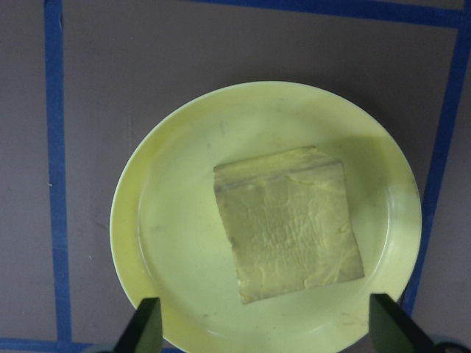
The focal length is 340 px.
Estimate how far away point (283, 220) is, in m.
0.154
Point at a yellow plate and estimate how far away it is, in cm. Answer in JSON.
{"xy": [170, 221], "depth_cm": 21.4}
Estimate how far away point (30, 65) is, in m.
0.193
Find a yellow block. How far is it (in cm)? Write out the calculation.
Position in the image: (291, 232)
Endpoints: (226, 235), (349, 209)
Apparent size = sqrt((349 - 226)^2 + (235 - 209)^2) = 126 px
Actual size ≈ 5.7 cm
Distance = focal length * actual size / apparent size = 340 * 5.7 / 126 = 15.4 cm
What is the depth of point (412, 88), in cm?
20.2
